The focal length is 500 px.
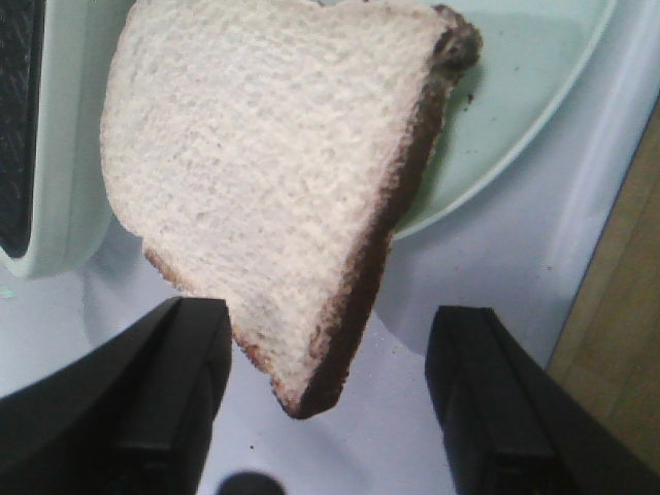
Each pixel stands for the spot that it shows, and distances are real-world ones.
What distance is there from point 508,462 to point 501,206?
0.086 metres

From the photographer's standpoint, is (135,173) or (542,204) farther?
(135,173)

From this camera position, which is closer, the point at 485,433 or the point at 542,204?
the point at 485,433

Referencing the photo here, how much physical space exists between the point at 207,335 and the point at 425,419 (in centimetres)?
9.5

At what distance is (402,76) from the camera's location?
12.3cm

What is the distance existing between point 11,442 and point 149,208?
5.23 inches

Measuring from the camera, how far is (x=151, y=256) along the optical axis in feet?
0.619

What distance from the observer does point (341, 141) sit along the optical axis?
134 millimetres

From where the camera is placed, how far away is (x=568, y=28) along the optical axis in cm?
12.5

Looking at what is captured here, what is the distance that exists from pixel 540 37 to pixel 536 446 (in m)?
0.101

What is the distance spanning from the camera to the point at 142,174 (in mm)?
191

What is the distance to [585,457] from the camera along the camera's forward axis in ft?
0.229

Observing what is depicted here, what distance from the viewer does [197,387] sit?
0.281 ft

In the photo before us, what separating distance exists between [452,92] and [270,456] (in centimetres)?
16.5

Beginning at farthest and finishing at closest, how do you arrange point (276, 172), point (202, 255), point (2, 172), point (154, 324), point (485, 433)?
point (2, 172) → point (202, 255) → point (276, 172) → point (154, 324) → point (485, 433)

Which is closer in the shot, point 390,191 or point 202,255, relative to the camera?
point 390,191

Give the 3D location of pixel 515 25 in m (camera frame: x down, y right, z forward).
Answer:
(-0.053, 0.049, 0.134)

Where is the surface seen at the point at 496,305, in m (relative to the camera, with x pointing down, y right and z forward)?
(0.024, 0.048, 0.149)

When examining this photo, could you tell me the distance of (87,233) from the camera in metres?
0.241

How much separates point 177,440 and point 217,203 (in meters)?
0.100

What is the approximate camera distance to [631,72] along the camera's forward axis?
0.121 m

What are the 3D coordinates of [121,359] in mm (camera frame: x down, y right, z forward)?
(22, -34, 83)

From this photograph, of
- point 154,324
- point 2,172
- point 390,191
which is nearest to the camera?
point 154,324
